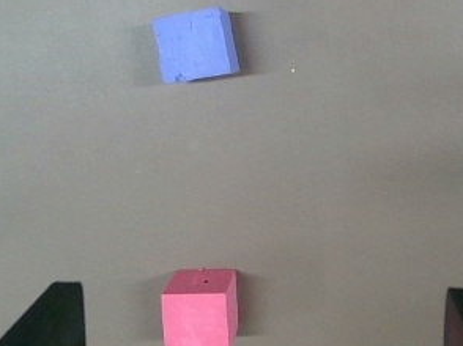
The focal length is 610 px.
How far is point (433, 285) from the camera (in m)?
0.60
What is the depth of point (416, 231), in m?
0.60
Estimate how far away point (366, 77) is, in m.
0.59
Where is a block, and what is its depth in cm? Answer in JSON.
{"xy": [199, 296], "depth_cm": 54.8}
